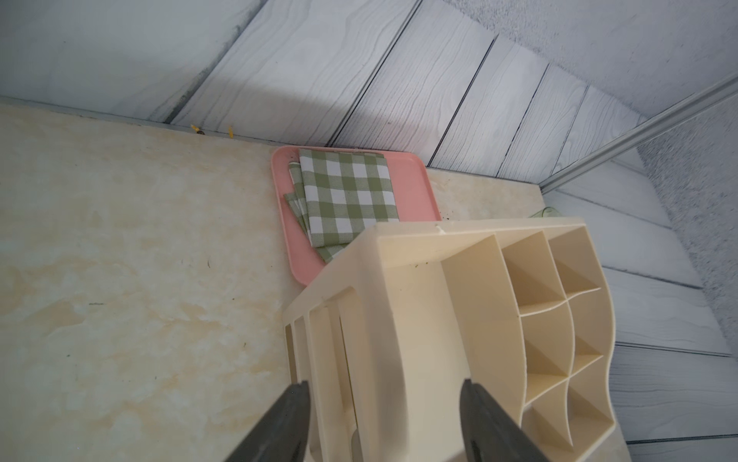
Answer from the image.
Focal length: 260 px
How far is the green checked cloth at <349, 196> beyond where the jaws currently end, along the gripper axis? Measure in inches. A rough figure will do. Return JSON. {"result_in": 14}
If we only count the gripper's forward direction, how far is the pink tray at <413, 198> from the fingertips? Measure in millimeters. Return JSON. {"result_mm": 435}
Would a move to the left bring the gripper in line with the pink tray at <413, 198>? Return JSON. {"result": false}
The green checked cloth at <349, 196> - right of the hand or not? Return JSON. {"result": false}
